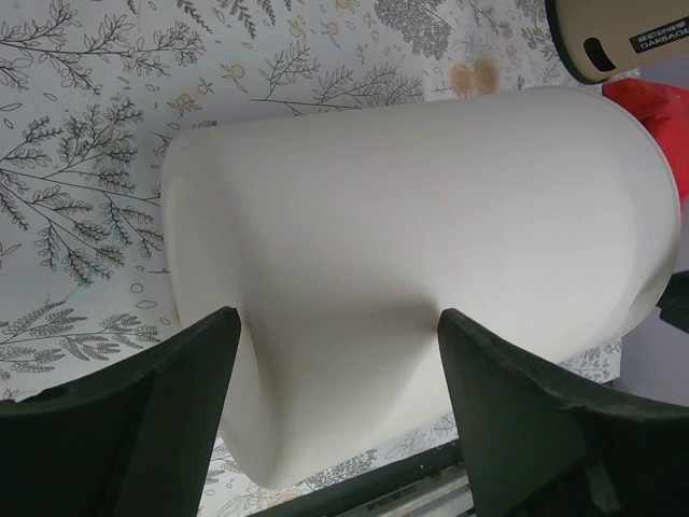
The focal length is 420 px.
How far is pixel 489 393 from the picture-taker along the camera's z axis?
3.83 inches

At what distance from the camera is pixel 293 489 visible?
315 millimetres

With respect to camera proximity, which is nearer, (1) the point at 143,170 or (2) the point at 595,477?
(2) the point at 595,477

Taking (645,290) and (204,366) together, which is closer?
(204,366)

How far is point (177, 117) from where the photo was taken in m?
0.250

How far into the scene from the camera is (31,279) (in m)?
0.213

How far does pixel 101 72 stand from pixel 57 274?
0.112 m

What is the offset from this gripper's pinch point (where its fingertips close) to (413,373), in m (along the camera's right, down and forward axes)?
(0.028, 0.021, 0.004)

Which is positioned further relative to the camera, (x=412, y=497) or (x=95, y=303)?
(x=412, y=497)

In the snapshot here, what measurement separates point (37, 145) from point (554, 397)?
9.96 inches

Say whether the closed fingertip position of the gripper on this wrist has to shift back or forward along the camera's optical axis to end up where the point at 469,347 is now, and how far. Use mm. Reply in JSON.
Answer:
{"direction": "back", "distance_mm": 37}

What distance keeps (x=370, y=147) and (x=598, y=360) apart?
0.605 metres

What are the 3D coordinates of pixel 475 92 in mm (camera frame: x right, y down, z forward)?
(127, -170, 410)

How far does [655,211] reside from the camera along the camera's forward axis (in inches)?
8.47

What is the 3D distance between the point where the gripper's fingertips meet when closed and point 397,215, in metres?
0.042

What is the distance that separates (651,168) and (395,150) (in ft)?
0.500

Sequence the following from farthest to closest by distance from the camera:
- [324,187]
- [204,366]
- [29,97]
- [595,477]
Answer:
[29,97] → [324,187] → [204,366] → [595,477]

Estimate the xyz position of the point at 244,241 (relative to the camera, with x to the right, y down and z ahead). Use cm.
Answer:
(-3.3, -0.7, 13.4)

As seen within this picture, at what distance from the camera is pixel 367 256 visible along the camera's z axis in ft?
0.471

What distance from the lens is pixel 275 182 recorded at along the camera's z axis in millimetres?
142

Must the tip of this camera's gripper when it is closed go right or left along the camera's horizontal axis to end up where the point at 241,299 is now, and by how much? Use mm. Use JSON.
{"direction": "left", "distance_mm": 31}

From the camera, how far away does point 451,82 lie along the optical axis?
38.8cm

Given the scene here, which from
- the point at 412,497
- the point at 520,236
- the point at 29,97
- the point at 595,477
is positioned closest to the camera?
the point at 595,477

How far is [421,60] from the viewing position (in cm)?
36.4

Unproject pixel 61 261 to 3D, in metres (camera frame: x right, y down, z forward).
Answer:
(-0.152, -0.002, 0.220)

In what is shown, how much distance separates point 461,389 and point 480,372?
0.74 inches

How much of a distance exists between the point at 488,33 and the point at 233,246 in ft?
1.318
